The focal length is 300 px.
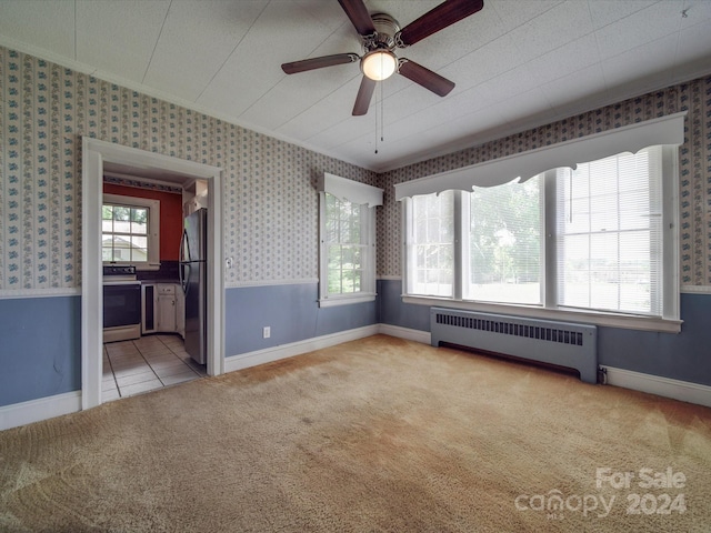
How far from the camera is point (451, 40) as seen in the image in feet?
6.31

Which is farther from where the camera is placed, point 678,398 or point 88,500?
point 678,398

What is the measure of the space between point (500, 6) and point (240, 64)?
1737 mm

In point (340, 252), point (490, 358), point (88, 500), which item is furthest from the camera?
point (340, 252)

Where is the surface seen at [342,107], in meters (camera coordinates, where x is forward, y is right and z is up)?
(2.75, -0.12, 1.48)

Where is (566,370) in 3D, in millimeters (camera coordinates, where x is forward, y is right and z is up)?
(2938, 2090, -1031)

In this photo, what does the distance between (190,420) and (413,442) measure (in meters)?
1.53

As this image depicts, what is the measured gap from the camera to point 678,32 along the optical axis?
1.88 meters

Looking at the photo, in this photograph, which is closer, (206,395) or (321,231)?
(206,395)

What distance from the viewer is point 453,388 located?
2.60m

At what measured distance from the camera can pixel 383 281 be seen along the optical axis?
454cm

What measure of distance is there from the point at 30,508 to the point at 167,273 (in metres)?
4.30

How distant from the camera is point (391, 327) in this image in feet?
14.5

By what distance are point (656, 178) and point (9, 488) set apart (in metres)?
4.65

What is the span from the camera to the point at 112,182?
183 inches

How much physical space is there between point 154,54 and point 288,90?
936 mm

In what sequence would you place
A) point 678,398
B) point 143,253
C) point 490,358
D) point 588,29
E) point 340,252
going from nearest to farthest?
point 588,29
point 678,398
point 490,358
point 340,252
point 143,253

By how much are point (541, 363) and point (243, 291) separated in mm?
3200

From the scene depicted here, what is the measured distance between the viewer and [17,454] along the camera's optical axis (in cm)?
167

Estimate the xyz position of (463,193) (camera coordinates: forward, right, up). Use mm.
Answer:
(3672, 1344, 903)

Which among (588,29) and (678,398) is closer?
(588,29)

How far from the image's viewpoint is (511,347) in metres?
3.20

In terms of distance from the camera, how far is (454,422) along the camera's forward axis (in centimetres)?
203
